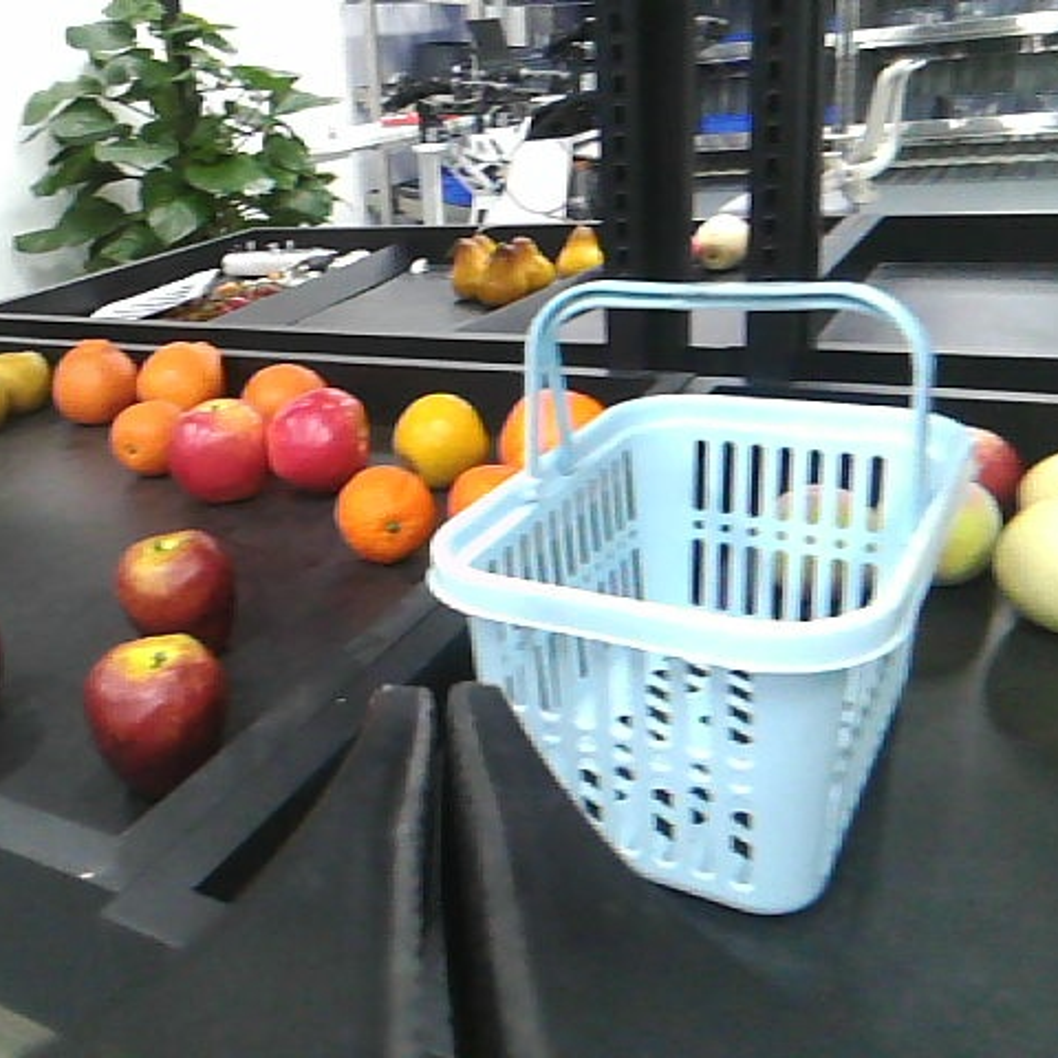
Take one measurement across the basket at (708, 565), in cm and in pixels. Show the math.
True size ≈ 20.5 cm
Edges: (490, 493), (913, 634)
Size in pixels = √((913 - 490)² + (634 - 493)²) = 446 px
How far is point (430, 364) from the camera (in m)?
1.126
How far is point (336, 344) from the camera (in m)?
1.302
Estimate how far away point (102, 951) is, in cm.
43.6
